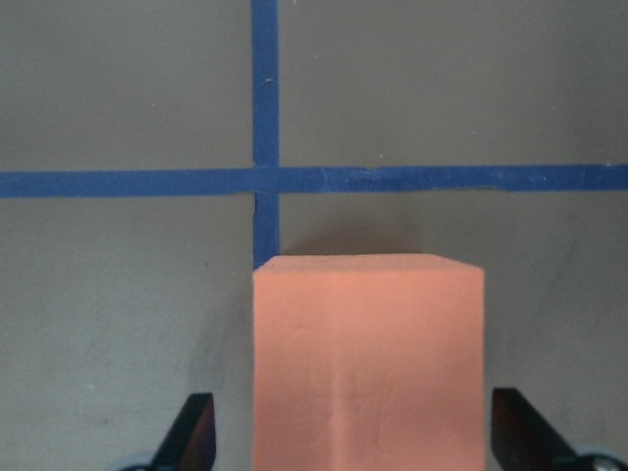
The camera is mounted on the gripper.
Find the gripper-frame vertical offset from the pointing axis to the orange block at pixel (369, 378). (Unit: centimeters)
2.7 up

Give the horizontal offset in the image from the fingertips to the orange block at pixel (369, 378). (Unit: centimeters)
0.2 right

